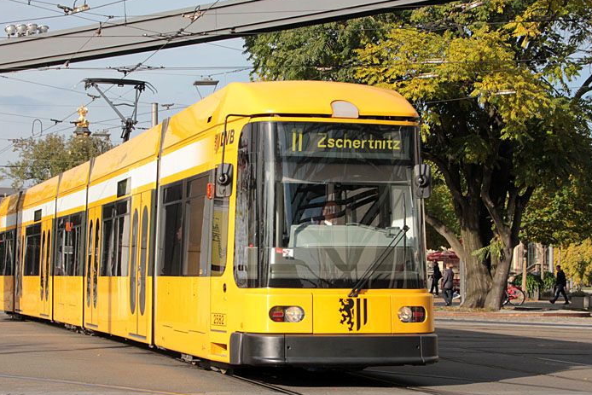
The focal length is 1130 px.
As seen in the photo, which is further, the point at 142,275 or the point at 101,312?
the point at 101,312

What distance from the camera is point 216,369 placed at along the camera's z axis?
13879 mm

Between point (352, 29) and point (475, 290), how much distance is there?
924 centimetres

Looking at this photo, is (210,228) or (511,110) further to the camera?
(511,110)

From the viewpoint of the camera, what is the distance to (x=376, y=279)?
11.8 meters

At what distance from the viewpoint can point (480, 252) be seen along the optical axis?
34.1 m

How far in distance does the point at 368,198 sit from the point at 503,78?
60.1 ft

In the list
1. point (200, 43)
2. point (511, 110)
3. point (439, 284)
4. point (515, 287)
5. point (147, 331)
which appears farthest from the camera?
point (439, 284)

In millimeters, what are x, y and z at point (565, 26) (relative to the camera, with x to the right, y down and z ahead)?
(7531, -4759, 31730)

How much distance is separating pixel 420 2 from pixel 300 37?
1137cm

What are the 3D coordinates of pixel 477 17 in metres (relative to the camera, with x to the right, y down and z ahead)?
(4.98, -4.95, 31.24)

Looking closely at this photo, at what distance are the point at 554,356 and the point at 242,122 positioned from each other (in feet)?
26.7

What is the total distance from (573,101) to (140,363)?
1927 centimetres

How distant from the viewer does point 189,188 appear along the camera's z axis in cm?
1396

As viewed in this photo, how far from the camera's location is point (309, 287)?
11.6m

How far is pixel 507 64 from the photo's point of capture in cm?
2951

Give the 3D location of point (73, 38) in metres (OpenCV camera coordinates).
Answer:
(-4.93, -3.52, 25.12)

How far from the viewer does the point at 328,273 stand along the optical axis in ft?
38.2

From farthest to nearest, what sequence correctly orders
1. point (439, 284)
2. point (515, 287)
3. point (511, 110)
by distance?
point (439, 284)
point (515, 287)
point (511, 110)

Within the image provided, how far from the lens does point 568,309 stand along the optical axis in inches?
1609

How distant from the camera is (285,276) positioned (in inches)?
456

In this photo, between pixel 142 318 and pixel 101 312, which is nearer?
pixel 142 318

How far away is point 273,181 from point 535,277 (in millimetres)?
42569
